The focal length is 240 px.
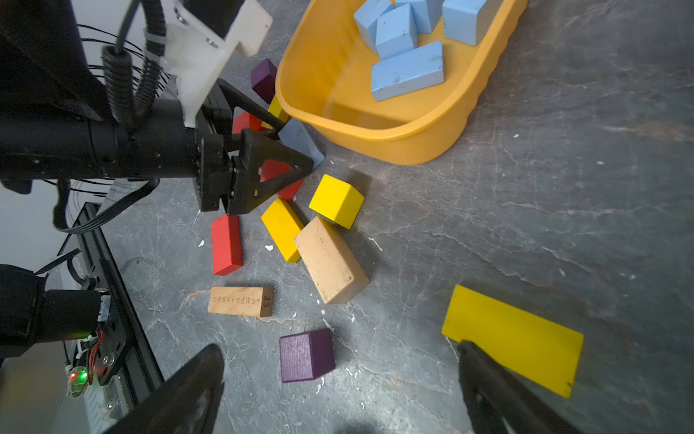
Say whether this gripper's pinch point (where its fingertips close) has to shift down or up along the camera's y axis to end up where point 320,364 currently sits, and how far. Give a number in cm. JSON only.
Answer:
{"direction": "down", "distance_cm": 4.8}

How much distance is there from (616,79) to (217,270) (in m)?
0.35

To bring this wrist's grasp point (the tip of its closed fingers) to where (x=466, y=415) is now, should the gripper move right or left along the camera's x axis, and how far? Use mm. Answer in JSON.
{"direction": "right", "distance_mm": 75}

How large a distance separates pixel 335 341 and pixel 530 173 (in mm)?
180

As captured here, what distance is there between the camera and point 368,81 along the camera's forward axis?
24.7cm

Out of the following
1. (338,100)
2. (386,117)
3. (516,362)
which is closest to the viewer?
(516,362)

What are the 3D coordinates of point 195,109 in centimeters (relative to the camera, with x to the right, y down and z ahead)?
(-10.2, -7.0, 17.1)

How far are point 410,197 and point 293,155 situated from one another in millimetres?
106

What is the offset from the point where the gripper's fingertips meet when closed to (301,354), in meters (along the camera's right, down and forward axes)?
(-0.027, 0.041, 0.076)

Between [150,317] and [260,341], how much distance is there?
0.660 ft

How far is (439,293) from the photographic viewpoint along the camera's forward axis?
16.7 centimetres

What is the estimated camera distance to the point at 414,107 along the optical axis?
0.21 meters

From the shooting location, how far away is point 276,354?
0.708 feet

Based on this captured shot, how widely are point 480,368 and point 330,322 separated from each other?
0.14 m

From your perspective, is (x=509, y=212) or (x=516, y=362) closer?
(x=516, y=362)

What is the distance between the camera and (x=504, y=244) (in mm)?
157

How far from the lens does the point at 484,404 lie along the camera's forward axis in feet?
0.27

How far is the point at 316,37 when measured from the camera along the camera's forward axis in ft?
0.76

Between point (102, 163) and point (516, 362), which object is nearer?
point (516, 362)

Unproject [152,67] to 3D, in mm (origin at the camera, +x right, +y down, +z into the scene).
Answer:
(-113, -84, 147)

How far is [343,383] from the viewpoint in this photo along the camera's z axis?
0.18 metres

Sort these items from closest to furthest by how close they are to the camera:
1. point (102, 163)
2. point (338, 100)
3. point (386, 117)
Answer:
point (102, 163)
point (386, 117)
point (338, 100)

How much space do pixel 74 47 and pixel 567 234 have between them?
286 millimetres

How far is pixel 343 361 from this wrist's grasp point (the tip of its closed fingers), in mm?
106

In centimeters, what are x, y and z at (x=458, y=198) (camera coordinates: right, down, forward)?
(8.7, -1.2, 17.7)

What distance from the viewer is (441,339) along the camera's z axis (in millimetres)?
160

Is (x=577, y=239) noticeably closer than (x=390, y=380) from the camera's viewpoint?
Yes
